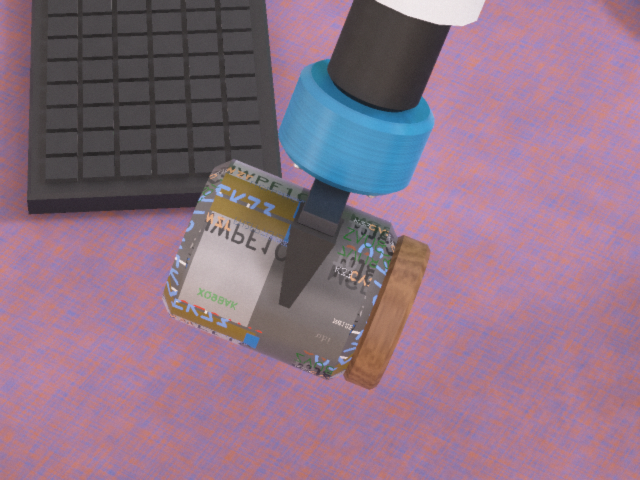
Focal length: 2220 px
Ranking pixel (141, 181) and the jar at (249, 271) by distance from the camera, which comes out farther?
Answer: Pixel (141, 181), I'd say.
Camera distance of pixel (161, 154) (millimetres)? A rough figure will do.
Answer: It's roughly 1141 millimetres from the lens.
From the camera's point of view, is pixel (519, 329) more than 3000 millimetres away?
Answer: No
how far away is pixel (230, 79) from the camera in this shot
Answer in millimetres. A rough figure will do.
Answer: It's 1183 millimetres away.
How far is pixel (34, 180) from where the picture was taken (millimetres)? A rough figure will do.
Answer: Pixel (34, 180) sits about 1130 millimetres away.
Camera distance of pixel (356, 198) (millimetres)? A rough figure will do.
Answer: I'd say 1144 millimetres.
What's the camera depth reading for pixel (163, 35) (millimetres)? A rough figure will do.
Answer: About 1208 millimetres from the camera.
